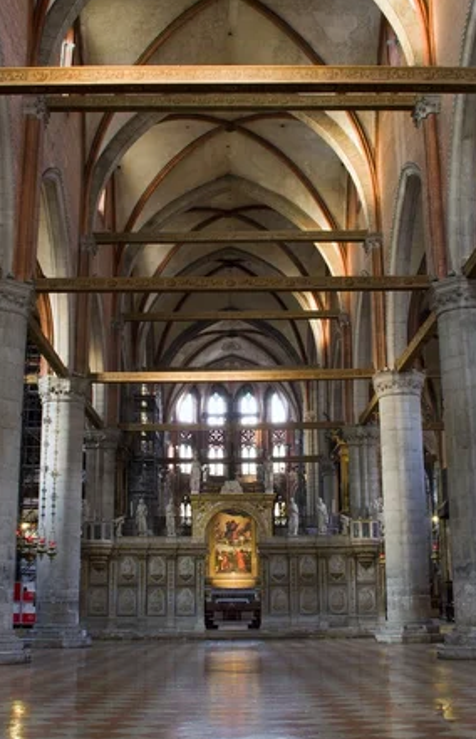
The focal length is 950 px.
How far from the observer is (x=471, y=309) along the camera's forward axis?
1757 cm

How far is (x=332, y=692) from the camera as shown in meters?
11.1

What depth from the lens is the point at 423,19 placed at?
66.9 feet

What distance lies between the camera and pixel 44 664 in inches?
647

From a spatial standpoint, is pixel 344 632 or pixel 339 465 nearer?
pixel 344 632

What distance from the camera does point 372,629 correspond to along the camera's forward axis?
29.2m

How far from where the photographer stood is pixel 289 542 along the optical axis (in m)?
31.3

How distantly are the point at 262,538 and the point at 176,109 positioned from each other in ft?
56.9

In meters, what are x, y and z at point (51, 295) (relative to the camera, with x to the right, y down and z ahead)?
(-5.26, -2.08, 26.66)

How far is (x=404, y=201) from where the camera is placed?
23756mm

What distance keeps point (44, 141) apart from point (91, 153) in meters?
6.36

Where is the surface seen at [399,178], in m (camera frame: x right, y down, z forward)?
(4.01, -4.74, 23.40)

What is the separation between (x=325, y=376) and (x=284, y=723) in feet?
57.0

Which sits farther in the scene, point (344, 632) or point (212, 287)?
point (344, 632)

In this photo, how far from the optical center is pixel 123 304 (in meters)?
35.7

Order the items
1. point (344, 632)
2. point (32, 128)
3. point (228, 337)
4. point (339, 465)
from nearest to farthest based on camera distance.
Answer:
point (32, 128)
point (344, 632)
point (339, 465)
point (228, 337)

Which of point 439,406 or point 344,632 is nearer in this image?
point 344,632

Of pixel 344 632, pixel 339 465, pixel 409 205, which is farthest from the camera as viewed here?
pixel 339 465

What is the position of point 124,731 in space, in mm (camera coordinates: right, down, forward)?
(-903, 2890, 7613)

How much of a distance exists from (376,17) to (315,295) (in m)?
15.8

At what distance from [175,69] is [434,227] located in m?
7.82

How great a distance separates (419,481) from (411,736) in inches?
676

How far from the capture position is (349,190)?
33.1 meters
